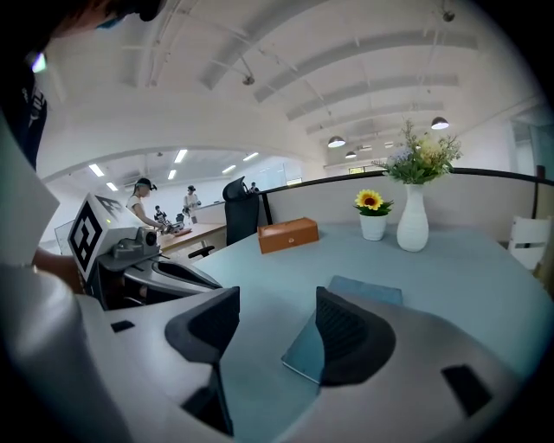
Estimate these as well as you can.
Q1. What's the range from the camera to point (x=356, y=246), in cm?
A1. Somewhere near 41.5cm.

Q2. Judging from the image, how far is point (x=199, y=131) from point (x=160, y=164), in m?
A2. It's about 2.944m.

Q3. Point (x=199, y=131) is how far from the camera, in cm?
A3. Looks like 198.6cm.

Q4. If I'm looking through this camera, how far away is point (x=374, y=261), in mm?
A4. It's 308mm away.

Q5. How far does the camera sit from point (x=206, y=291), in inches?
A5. It's 4.4in away.

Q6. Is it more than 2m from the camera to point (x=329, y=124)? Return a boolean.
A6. true

